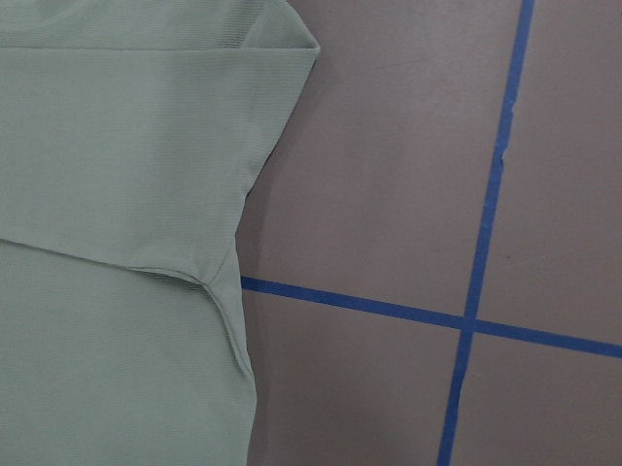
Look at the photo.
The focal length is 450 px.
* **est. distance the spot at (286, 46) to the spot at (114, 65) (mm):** 140
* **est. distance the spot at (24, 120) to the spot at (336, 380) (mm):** 326
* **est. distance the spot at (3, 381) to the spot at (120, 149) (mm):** 203
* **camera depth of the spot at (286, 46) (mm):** 360
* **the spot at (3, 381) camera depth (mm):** 350
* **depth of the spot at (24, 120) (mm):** 363
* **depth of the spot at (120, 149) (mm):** 359
